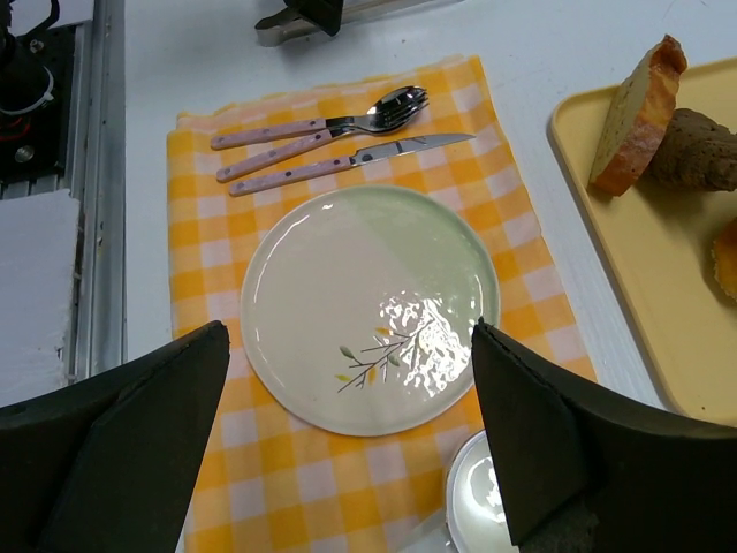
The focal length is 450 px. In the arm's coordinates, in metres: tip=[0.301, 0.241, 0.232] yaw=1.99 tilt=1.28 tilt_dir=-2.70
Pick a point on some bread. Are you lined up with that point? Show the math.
Bread: at (643, 104)
Where the gripper would land, going straight down: (377, 410)
Offset right in the picture ~ 0.201 m
Offset up in the picture ~ 0.207 m
Picture right, in the arm's axes = (cos(yaw), sin(yaw)) = (cos(1.99), sin(1.99)) = (-0.407, 0.913)
Picture up, in the arm's axes = (-sin(yaw), cos(yaw)) = (-0.913, -0.407)
Move = offset right * picture right + offset up * picture up = 0.201 * (-0.407, 0.913) + 0.207 * (-0.913, -0.407) = (-0.271, 0.099) m
Goal = tip + move = (0.301, 0.241) + (-0.271, 0.099) = (0.030, 0.340) m
Length of the move = sqrt((-0.271)**2 + 0.099**2) = 0.289 m
Lined up (within 0.02 m)? 0.289 >= 0.02, so no
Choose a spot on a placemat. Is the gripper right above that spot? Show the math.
Placemat: at (285, 484)
Where the gripper would land, going straight down: (377, 410)
Offset right in the picture ~ -0.067 m
Offset up in the picture ~ -0.052 m
Picture right, in the arm's axes = (cos(yaw), sin(yaw)) = (cos(1.99), sin(1.99)) = (-0.407, 0.913)
Picture up, in the arm's axes = (-sin(yaw), cos(yaw)) = (-0.913, -0.407)
Move = offset right * picture right + offset up * picture up = -0.067 * (-0.407, 0.913) + (-0.052) * (-0.913, -0.407) = (0.075, -0.040) m
Goal = tip + move = (0.301, 0.241) + (0.075, -0.040) = (0.376, 0.201) m
Length of the move = sqrt(0.075**2 + (-0.040)**2) = 0.085 m
Lined up (within 0.02 m)? 0.085 >= 0.02, so no
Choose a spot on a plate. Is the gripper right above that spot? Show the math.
Plate: at (370, 285)
Where the gripper would land, going straight down: (377, 410)
Offset right in the picture ~ -0.005 m
Offset up in the picture ~ 0.101 m
Picture right, in the arm's axes = (cos(yaw), sin(yaw)) = (cos(1.99), sin(1.99)) = (-0.407, 0.913)
Picture up, in the arm's axes = (-sin(yaw), cos(yaw)) = (-0.913, -0.407)
Move = offset right * picture right + offset up * picture up = -0.005 * (-0.407, 0.913) + 0.101 * (-0.913, -0.407) = (-0.090, -0.046) m
Goal = tip + move = (0.301, 0.241) + (-0.090, -0.046) = (0.211, 0.195) m
Length of the move = sqrt((-0.090)**2 + (-0.046)**2) = 0.101 m
Lined up (within 0.02 m)? 0.101 >= 0.02, so no
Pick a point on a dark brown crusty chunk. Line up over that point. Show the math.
Dark brown crusty chunk: at (694, 158)
Where the gripper would land, going straight down: (377, 410)
Offset right in the picture ~ 0.241 m
Offset up in the picture ~ 0.174 m
Picture right, in the arm's axes = (cos(yaw), sin(yaw)) = (cos(1.99), sin(1.99)) = (-0.407, 0.913)
Picture up, in the arm's axes = (-sin(yaw), cos(yaw)) = (-0.913, -0.407)
Move = offset right * picture right + offset up * picture up = 0.241 * (-0.407, 0.913) + 0.174 * (-0.913, -0.407) = (-0.257, 0.149) m
Goal = tip + move = (0.301, 0.241) + (-0.257, 0.149) = (0.044, 0.390) m
Length of the move = sqrt((-0.257)**2 + 0.149**2) = 0.297 m
Lined up to begin with (within 0.02 m)? 0.297 >= 0.02, so no
